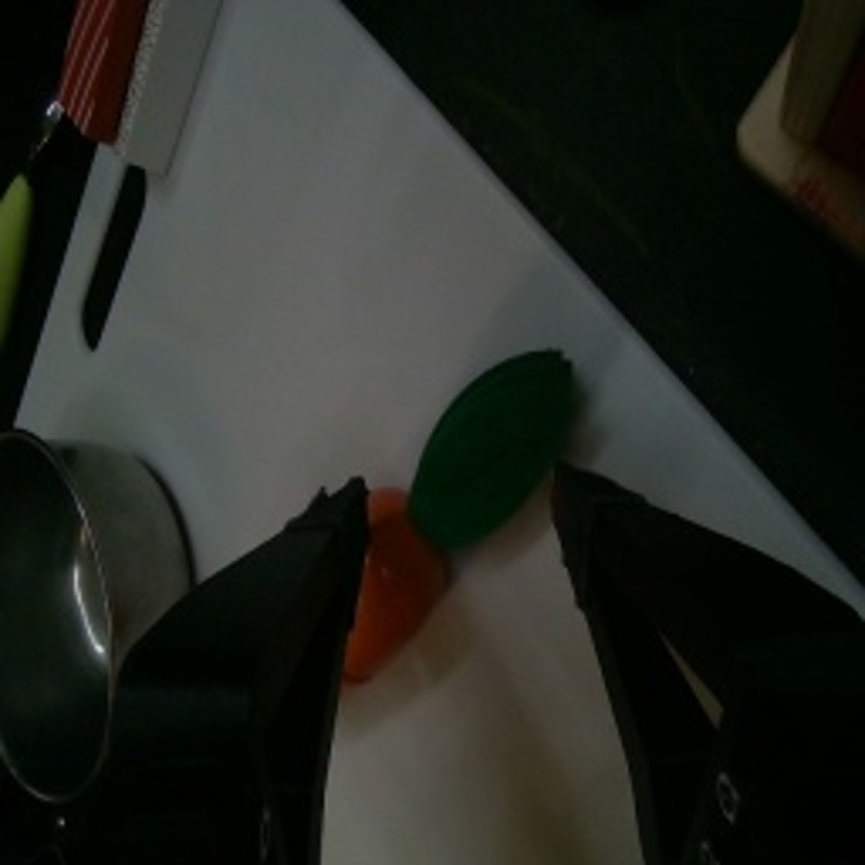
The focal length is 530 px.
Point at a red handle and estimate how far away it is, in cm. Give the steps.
Position in the image: (103, 79)
Opposite edges: (66, 58), (129, 73)
Size in pixels = sqrt((129 - 66)**2 + (73 - 58)**2) = 65 px
True size ~ 2.6 cm
Distance from the camera = focal length * true size / size in pixels = 530 * 2.6 / 65 = 21.2 cm
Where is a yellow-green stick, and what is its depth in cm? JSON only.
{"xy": [18, 241], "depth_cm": 28.5}
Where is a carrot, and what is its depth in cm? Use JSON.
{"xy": [393, 599], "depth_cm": 15.6}
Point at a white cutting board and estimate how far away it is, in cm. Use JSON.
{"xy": [305, 309], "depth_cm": 20.1}
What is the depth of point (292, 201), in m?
0.201
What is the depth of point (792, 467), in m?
0.133
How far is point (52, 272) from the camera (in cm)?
28.3
